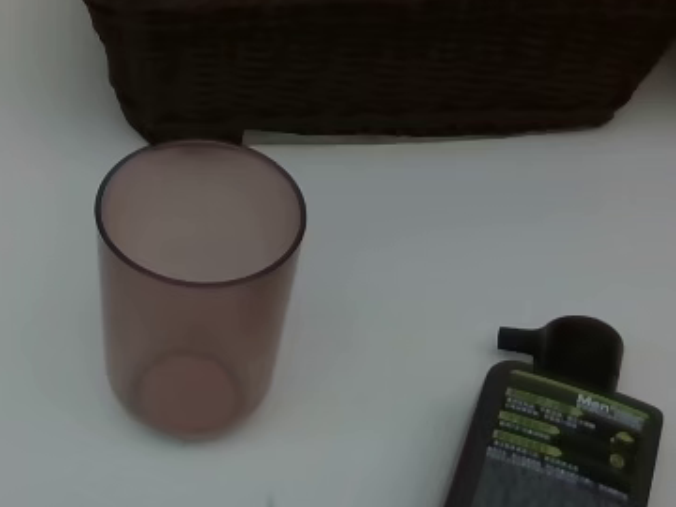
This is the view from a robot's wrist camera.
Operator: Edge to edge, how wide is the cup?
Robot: About 2.5 inches
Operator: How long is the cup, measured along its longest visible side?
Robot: About 4.3 inches
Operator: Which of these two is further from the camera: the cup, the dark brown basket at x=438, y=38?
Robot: The dark brown basket
